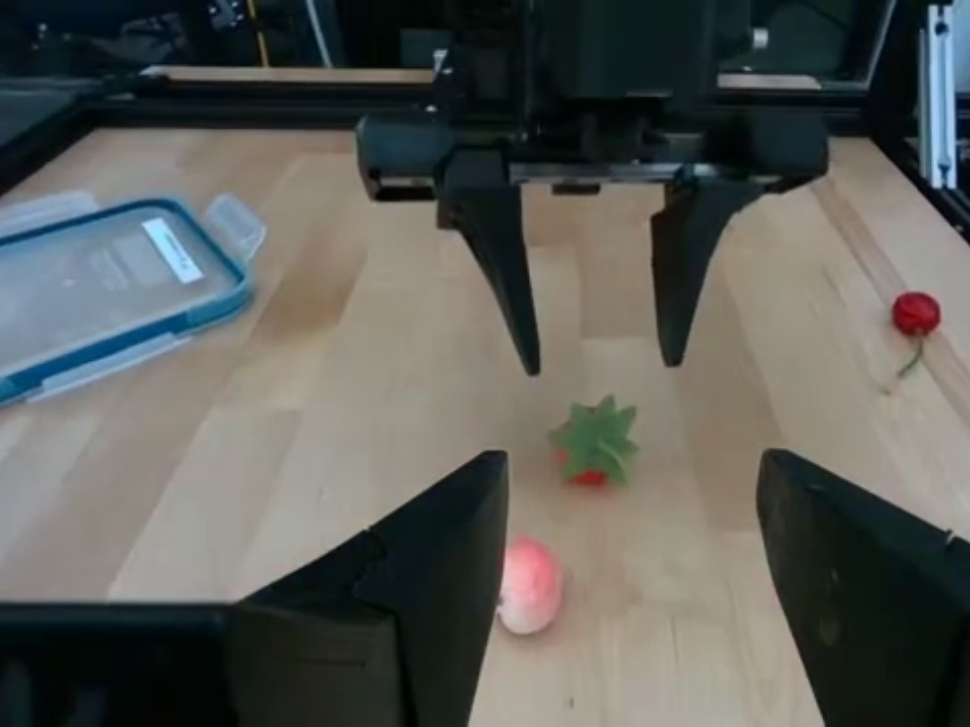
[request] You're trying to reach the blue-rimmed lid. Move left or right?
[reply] Left.
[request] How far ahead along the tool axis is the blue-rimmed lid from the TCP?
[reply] 26.8 cm.
